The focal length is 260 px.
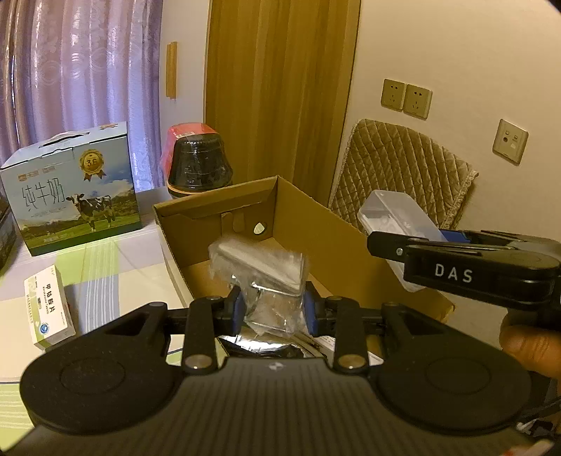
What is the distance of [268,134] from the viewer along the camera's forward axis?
28.67 inches

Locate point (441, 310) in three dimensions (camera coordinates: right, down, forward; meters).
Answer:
(0.178, 0.093, 0.230)

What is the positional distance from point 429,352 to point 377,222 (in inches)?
5.79

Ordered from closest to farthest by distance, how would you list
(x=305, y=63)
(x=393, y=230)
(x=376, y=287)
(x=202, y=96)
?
(x=393, y=230)
(x=376, y=287)
(x=202, y=96)
(x=305, y=63)

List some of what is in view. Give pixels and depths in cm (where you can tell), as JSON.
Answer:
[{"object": "quilted chair", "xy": [403, 175], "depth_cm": 65.9}, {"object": "milk carton", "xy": [70, 189], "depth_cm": 36.0}, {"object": "checked tablecloth", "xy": [116, 267], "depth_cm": 39.5}, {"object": "open cardboard box", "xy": [309, 225], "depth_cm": 40.2}, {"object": "white-green medicine box", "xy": [47, 309]}, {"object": "clear-wrapped white packet", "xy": [259, 263]}]

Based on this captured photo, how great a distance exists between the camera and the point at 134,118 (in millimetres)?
1123

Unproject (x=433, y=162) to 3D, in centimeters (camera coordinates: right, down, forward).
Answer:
(40.3, -15.8, 57.4)

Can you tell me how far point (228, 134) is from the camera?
2.174 feet

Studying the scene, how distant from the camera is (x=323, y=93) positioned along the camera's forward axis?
0.750 metres

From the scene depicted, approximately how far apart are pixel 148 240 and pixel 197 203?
0.578ft

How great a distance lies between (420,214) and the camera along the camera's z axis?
7.99 inches

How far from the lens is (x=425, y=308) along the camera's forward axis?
0.822 ft

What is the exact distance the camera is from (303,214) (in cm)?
40.6

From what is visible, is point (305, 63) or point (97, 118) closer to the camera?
point (305, 63)

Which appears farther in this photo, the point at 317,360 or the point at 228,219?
the point at 228,219

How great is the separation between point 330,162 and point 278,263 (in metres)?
0.851

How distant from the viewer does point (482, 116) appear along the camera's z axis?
460mm

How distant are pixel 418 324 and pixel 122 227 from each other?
1.715 ft
